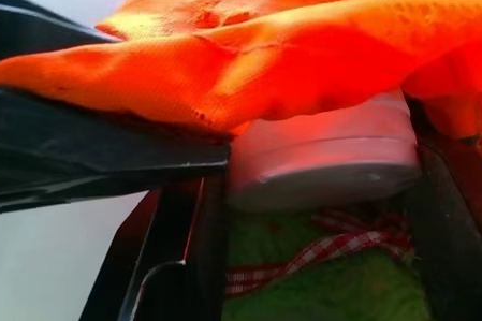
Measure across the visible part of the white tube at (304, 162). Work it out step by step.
Actual size: about 3.3 cm
Edges: (229, 178), (415, 139)
Apparent size = sqrt((415 - 229)^2 + (178 - 139)^2) = 190 px
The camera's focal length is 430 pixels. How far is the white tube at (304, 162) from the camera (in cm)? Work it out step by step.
Depth = focal length * actual size / apparent size = 430 * 3.3 / 190 = 7.5 cm
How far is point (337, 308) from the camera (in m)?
0.080
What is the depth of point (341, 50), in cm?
5.4
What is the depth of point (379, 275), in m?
0.081
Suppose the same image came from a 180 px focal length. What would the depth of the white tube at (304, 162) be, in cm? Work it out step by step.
Depth = focal length * actual size / apparent size = 180 * 3.3 / 190 = 3.1 cm
